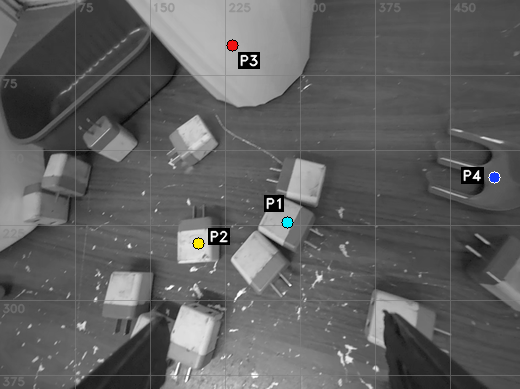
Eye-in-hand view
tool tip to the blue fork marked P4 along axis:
14 centimetres.
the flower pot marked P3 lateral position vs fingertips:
3 centimetres left.
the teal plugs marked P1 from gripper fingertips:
14 centimetres.
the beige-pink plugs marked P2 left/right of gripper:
Left.
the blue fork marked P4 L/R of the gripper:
Right.
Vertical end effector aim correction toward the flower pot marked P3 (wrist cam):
Up.
